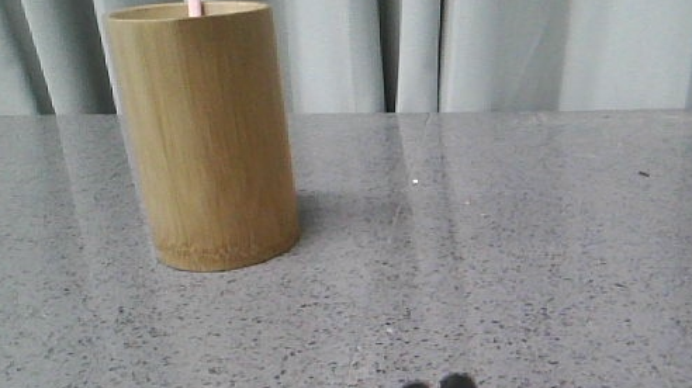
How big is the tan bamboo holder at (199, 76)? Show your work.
True size ≈ 12.6 cm
Edges: (189, 17), (222, 269)
Apparent size = sqrt((222 - 189)^2 + (269 - 17)^2) = 254 px
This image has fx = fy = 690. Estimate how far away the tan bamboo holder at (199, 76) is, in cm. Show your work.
Distance = focal length * true size / apparent size = 690 * 12.6 / 254 = 34.2 cm
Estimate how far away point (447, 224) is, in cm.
42.0
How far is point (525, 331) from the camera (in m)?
0.306
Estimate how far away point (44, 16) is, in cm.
67.0
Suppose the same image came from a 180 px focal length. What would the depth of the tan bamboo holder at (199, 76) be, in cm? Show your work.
Distance = focal length * true size / apparent size = 180 * 12.6 / 254 = 8.9 cm
